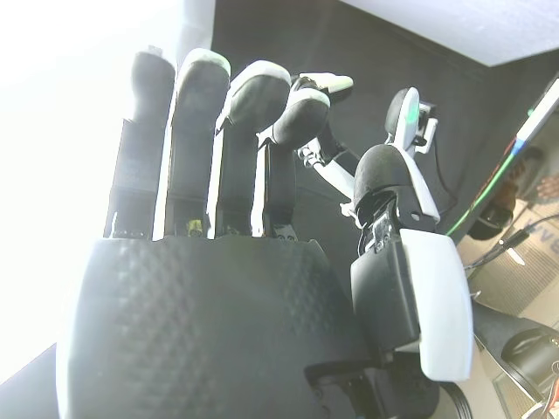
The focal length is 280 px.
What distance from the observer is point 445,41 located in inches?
21.52

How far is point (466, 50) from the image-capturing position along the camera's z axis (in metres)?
0.55

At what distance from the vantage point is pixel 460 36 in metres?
0.50

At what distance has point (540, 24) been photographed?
0.36m
